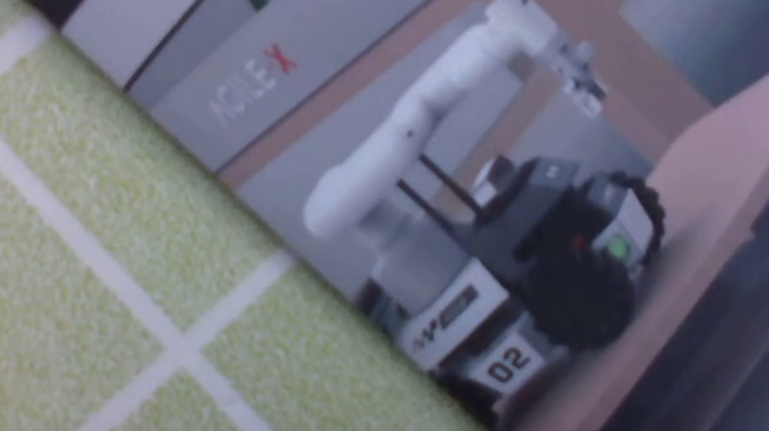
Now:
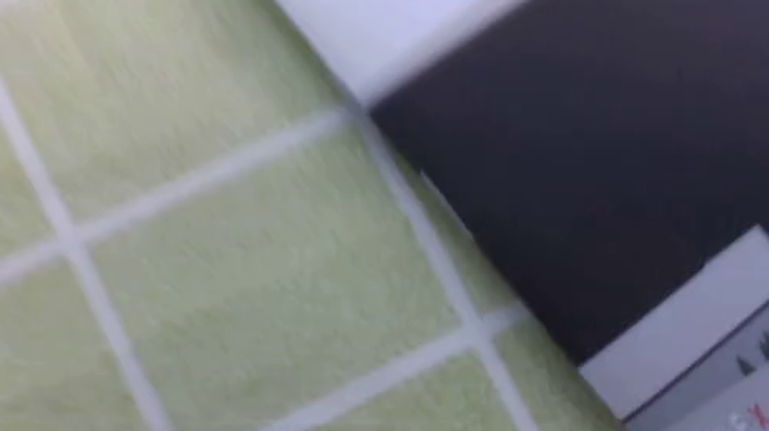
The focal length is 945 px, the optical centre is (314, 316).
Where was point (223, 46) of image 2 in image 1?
out of view
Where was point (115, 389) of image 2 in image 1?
out of view
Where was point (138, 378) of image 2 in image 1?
out of view
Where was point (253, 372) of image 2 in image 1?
out of view
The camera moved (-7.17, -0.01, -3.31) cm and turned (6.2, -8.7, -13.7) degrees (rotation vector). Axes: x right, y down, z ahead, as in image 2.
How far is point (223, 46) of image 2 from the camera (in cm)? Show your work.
Match in image 1: out of view, so can't triangulate
Estimated depth ≈ 16.8 cm
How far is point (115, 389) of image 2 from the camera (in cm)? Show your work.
Match in image 1: out of view, so can't triangulate
Estimated depth ≈ 15.7 cm
